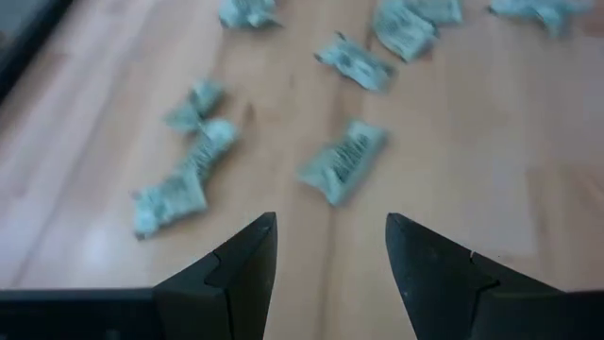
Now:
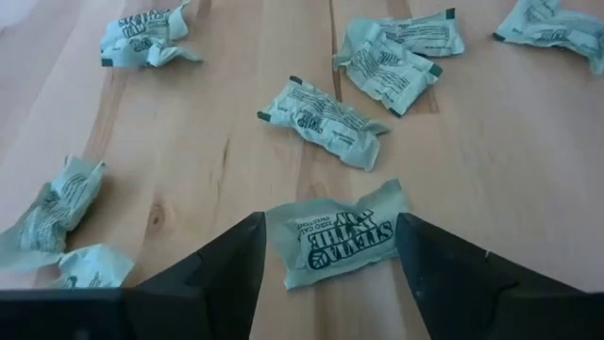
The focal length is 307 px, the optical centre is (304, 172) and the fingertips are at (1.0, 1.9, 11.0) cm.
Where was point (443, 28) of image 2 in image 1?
[448, 2]
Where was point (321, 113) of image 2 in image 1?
[353, 56]
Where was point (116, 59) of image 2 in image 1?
[230, 21]
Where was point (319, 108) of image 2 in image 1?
[353, 53]
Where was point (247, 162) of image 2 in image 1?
[305, 86]
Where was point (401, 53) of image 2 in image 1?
[414, 19]
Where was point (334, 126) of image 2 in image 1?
[360, 64]
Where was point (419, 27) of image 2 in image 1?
[431, 1]
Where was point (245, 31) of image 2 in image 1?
[312, 4]
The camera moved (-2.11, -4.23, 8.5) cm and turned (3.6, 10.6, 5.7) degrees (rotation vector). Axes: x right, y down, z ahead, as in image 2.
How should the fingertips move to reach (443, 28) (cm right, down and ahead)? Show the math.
Same point in image 1: (448, 2)
Lens distortion: small
Corrected for the turn = (448, 2) rotated by (-3.6, -10.6, -5.7) degrees = (366, 26)
Parallax in x = 366 - 443 = -77 px
Pixels from centre = 366 - 304 = 62 px
Depth = (focal length * move right - pixels from centre * move ahead) / parallax = (307 * (-2.11) - 62 * 8.5) / (-77) = (-647.77 - 527) / (-77) = -1174.77 / (-77) = 15.3 cm
Right of the camera = (x - centre x) * depth / focal length = (443 - 304) * 15.3 / 307 = 6.9 cm
Down from the camera = (y - centre y) * depth / focal length = (28 - 172) * 15.3 / 307 = -7.2 cm
Offset = (right, down, depth) - fingertips = (6.9, -7.2, 15.3) - (1.0, 1.9, 11.0) = (5.9, -9.1, 4.3) cm
Would the fingertips close on that exact spot? no
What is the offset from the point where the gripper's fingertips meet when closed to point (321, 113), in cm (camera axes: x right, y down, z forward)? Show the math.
Same point in image 1: (353, 56)
Lens distortion: small
Corrected for the turn = (353, 56) rotated by (-3.6, -10.6, -5.7) degrees = (285, 77)
Parallax in x = 285 - 321 = -36 px
Pixels from centre = 285 - 304 = -19 px
Depth = (focal length * move right - pixels from centre * move ahead) / parallax = (307 * (-2.11) - (-19) * 8.5) / (-36) = (-647.77 - (-161.5)) / (-36) = -486.27 / (-36) = 13.5 cm
Right of the camera = (x - centre x) * depth / focal length = (321 - 304) * 13.5 / 307 = 0.7 cm
Down from the camera = (y - centre y) * depth / focal length = (113 - 172) * 13.5 / 307 = -2.6 cm
Offset = (right, down, depth) - fingertips = (0.7, -2.6, 13.5) - (1.0, 1.9, 11.0) = (-0.3, -4.5, 2.5) cm
Would the fingertips close on that exact spot? no
